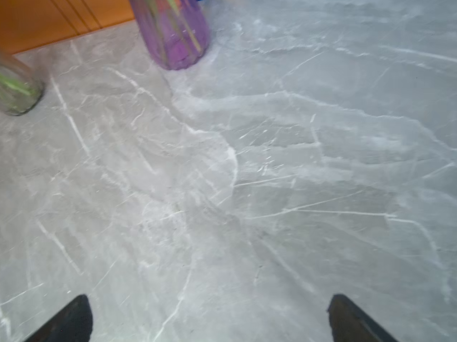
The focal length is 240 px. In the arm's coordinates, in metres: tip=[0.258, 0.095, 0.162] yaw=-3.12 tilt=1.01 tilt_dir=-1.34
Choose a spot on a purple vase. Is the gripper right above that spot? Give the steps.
Purple vase: pixel (173, 28)
Spot straight below the gripper: (259, 308)
Gap right in the image ≈ -0.082 m
Gap up in the image ≈ 0.347 m
Image right, in the arm's axes = (cos(yaw), sin(yaw)) = (cos(-3.12), sin(-3.12)) = (-1.000, -0.022)
Image up, in the arm's axes = (-sin(yaw), cos(yaw)) = (0.022, -1.000)
Move = gap right × image right + gap up × image up = -0.082 × (-1.000, -0.022) + 0.347 × (0.022, -1.000) = (0.090, -0.345) m
Target = tip + move = (0.258, 0.095) + (0.090, -0.345) = (0.348, -0.250) m
Length of the move = √(0.090² + (-0.345)²) = 0.357 m
Lined up (within 0.02 m)? 0.357 ≥ 0.02, so no
